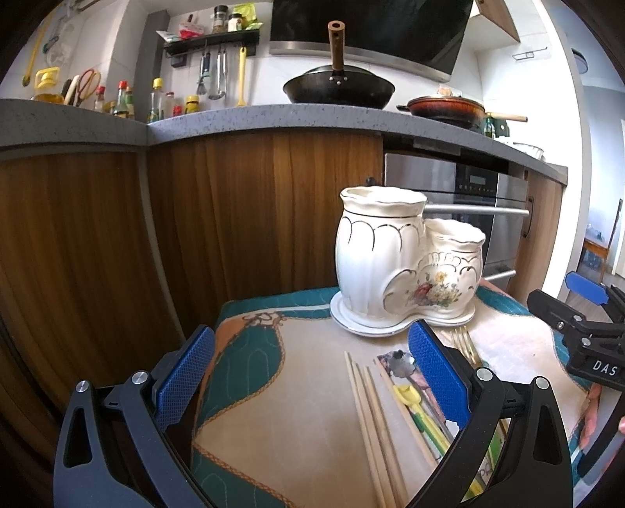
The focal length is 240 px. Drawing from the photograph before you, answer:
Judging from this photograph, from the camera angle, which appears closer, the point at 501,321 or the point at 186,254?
the point at 501,321

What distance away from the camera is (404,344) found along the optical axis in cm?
23.6

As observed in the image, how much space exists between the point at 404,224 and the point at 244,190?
0.312 meters

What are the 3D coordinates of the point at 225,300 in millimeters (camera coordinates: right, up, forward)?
(-185, -90, 483)

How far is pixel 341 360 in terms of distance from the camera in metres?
0.221

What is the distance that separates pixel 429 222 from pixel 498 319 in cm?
17.0

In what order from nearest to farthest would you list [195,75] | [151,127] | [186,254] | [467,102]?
[151,127]
[186,254]
[467,102]
[195,75]

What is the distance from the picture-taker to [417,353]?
101mm

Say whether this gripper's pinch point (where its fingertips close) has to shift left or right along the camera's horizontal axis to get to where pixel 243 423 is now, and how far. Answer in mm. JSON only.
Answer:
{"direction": "left", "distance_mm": 54}

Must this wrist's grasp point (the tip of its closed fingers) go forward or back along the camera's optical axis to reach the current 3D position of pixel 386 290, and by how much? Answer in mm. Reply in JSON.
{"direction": "forward", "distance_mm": 79}

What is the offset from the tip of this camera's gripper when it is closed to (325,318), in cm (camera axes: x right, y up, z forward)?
(1.6, -3.8, 15.3)

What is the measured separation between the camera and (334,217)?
46.4 centimetres

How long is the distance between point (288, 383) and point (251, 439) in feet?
0.212

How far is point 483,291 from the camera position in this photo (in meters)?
0.313

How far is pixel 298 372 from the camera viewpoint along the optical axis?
20.6cm

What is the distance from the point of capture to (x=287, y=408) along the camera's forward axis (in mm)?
168

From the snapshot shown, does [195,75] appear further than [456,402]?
Yes

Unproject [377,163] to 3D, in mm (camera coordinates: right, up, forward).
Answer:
(129, 187, 440)

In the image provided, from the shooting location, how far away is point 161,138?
317mm

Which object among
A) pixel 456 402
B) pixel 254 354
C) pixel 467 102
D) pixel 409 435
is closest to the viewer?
pixel 456 402

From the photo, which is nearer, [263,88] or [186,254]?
[186,254]

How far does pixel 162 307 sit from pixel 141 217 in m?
0.186

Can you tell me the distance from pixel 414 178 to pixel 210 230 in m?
0.430

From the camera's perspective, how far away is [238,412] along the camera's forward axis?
0.160 metres

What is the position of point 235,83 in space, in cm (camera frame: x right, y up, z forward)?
(-30.7, 69.5, 73.4)

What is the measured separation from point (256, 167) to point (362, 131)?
0.681ft

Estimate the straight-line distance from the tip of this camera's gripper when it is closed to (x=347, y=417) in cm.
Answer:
10.0
